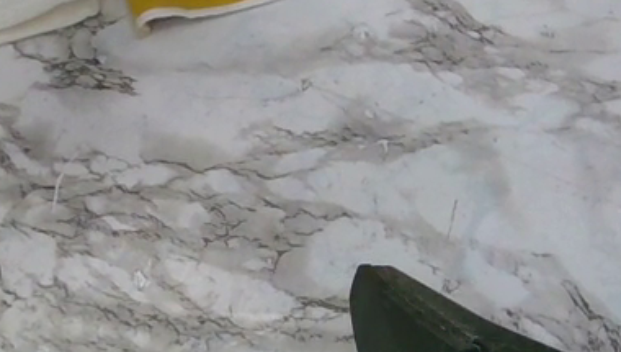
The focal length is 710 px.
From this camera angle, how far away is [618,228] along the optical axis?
368 mm

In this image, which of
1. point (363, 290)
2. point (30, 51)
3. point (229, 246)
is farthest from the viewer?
point (30, 51)

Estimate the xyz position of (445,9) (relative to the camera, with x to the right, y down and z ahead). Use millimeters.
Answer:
(73, -94, 421)

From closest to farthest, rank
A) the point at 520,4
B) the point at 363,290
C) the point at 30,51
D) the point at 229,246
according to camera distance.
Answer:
the point at 363,290 → the point at 229,246 → the point at 520,4 → the point at 30,51

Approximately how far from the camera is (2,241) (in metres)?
0.403

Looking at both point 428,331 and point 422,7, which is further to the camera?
point 422,7

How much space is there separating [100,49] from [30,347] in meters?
0.191

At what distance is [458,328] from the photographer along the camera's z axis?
110mm

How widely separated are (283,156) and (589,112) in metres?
0.156

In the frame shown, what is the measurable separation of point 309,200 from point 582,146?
0.451 ft

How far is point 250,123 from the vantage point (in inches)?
16.15

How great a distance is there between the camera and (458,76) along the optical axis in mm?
406

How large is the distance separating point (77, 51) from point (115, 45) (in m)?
0.026

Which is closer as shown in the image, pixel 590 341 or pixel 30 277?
pixel 590 341

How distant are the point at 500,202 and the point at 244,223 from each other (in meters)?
0.131

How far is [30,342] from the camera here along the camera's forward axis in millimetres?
379

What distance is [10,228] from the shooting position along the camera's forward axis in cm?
40.5

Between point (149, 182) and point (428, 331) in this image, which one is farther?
point (149, 182)

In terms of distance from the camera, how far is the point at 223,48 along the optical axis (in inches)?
16.94

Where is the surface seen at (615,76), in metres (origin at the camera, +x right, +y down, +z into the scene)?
(0.152, -0.051, 0.396)

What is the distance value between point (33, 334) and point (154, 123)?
0.466ft

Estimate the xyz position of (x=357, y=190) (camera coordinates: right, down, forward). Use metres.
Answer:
(0.023, 0.008, 0.389)

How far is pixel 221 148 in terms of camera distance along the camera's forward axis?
1.337ft
